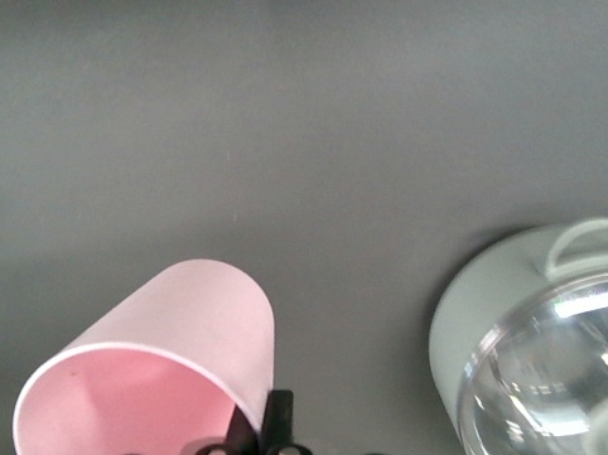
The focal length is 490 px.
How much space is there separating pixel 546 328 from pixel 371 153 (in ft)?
0.790

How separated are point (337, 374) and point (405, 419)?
9.7 centimetres

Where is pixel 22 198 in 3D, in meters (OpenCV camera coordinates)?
(-0.288, -0.030, 0.488)

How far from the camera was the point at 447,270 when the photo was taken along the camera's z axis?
0.497 m

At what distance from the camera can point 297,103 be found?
0.455 meters

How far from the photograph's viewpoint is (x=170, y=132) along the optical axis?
0.466m

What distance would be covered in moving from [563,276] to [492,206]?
12.0cm

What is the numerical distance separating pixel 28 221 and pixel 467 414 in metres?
0.462

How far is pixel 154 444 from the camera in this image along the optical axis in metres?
0.168

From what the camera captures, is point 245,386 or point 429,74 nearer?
point 245,386

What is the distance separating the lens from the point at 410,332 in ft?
1.694

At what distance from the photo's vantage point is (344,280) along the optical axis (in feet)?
1.649

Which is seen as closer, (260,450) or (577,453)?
(260,450)

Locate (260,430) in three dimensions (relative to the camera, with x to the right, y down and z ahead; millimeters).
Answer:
(-12, 56, 131)

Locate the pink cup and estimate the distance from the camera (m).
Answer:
(152, 385), 0.180 m

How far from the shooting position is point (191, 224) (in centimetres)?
49.1

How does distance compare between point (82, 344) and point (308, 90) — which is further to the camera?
point (308, 90)

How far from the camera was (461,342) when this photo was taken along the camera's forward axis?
1.385 feet
